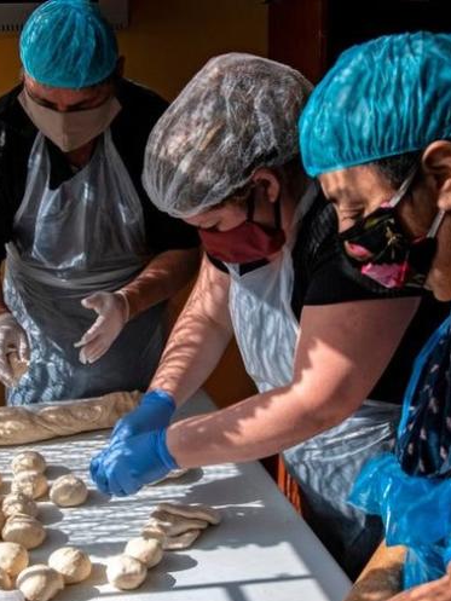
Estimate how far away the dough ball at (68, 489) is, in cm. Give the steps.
Edges: (49, 491), (89, 491)
Real span ≈ 8.1 cm
Apparent span = 89 − 49 = 40 px
Focal length ≈ 840 px
Distance = focal length × real span ÷ apparent span = 840 × 8.1 ÷ 40 = 170.1 cm
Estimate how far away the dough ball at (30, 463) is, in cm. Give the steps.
Edges: (10, 465), (46, 463)
Real span ≈ 7.8 cm
Apparent span = √((46 − 10)² + (465 − 463)²) = 36 px
Distance = focal length × real span ÷ apparent span = 840 × 7.8 ÷ 36 = 182.0 cm
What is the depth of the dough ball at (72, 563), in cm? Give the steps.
Edges: (47, 564), (92, 564)
Real span ≈ 7.7 cm
Apparent span = 92 − 47 = 45 px
Distance = focal length × real span ÷ apparent span = 840 × 7.7 ÷ 45 = 143.7 cm
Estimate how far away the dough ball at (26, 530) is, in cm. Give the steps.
Edges: (4, 524), (45, 539)
Real span ≈ 7.9 cm
Apparent span = √((45 − 4)² + (539 − 524)²) = 44 px
Distance = focal length × real span ÷ apparent span = 840 × 7.9 ÷ 44 = 150.8 cm
